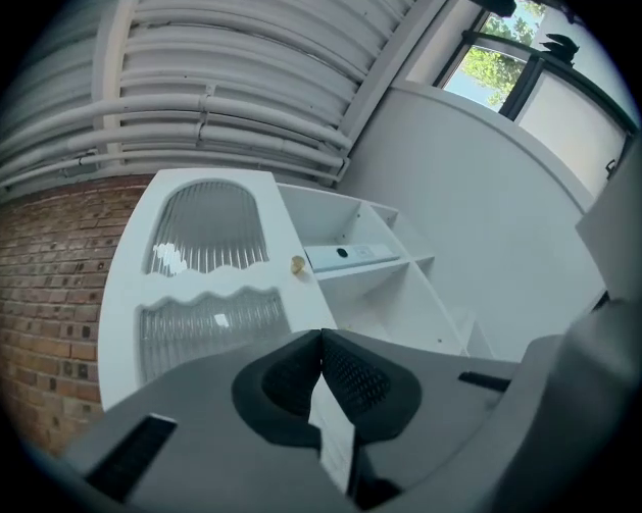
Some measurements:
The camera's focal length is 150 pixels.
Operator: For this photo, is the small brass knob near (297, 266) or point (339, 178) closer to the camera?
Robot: small brass knob near (297, 266)
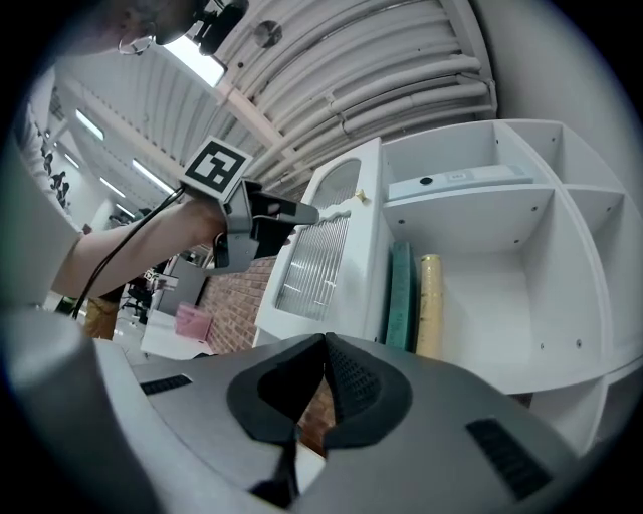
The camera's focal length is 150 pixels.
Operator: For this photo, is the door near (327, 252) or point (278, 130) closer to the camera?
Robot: door near (327, 252)
